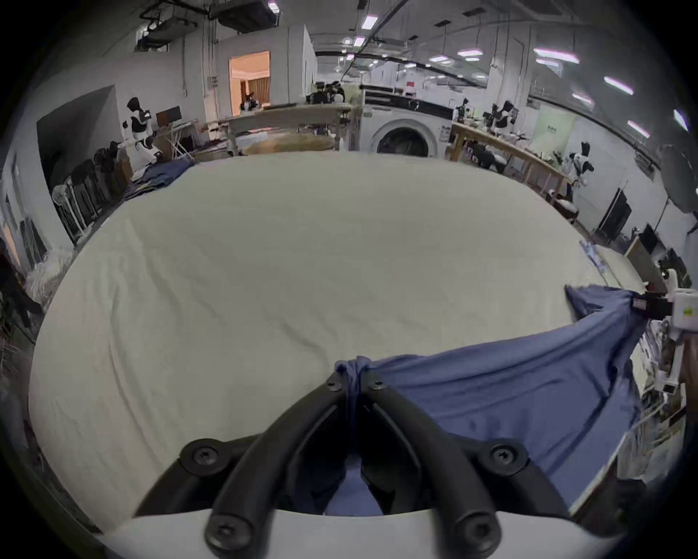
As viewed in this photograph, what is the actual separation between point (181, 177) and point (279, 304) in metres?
0.731

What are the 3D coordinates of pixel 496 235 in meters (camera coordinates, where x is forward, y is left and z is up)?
(0.380, -0.327, 0.100)

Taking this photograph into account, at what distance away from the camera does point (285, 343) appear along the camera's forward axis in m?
0.197

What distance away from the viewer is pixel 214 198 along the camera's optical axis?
0.402m

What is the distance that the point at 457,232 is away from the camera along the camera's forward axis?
0.364 m

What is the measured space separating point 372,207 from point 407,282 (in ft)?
0.645

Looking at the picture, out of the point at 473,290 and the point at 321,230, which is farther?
the point at 321,230

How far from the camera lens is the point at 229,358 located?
0.583 feet

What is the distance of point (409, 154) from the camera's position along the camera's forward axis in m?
1.162

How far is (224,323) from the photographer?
0.203 m

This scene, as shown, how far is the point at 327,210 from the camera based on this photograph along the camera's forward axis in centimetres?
37.3

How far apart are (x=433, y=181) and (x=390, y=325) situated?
1.754 ft

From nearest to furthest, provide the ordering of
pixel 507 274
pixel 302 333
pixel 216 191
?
1. pixel 302 333
2. pixel 507 274
3. pixel 216 191

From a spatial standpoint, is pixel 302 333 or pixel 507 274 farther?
pixel 507 274

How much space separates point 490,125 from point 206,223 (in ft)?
17.782

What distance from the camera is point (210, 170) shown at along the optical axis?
56.4 cm

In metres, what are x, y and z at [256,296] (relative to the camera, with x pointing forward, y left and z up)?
(0.232, 0.111, -0.019)

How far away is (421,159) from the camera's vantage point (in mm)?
735

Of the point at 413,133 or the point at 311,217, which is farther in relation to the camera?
the point at 413,133

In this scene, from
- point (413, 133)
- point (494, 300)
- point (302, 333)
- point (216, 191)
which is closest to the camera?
point (302, 333)

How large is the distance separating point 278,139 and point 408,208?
1.674 m

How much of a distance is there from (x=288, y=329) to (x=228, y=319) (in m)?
0.074

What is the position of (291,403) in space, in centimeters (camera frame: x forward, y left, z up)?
(15.8, 5.1, -10.9)
